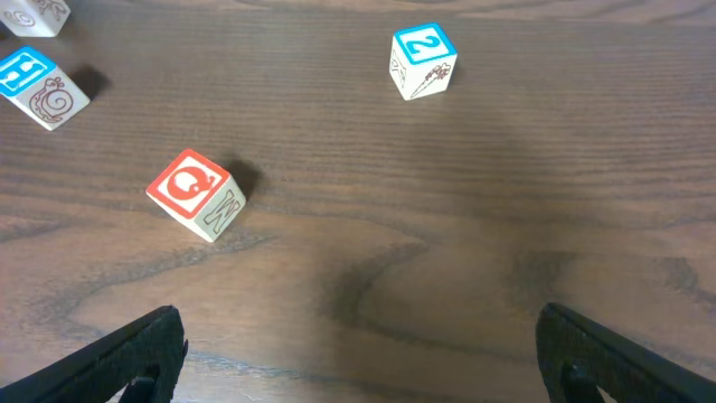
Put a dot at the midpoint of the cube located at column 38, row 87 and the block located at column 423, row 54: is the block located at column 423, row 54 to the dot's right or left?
right

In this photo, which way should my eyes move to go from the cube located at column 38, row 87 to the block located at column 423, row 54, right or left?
right

